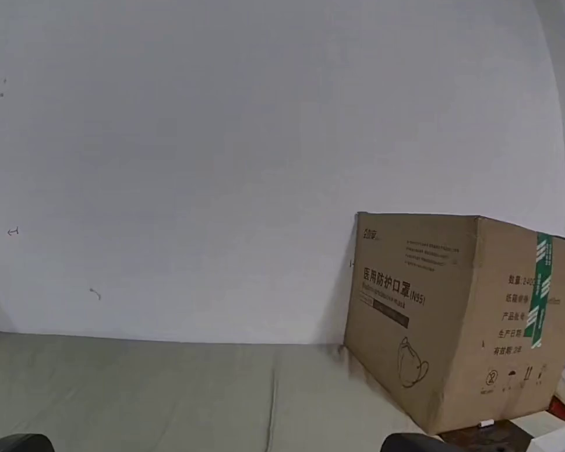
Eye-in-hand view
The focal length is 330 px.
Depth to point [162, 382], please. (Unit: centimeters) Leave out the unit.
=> 74.5
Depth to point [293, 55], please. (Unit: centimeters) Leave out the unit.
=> 114.9
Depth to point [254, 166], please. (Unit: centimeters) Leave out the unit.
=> 113.2
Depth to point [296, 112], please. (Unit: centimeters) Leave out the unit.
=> 115.8
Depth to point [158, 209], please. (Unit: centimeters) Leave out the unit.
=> 105.9
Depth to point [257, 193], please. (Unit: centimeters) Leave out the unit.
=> 113.6
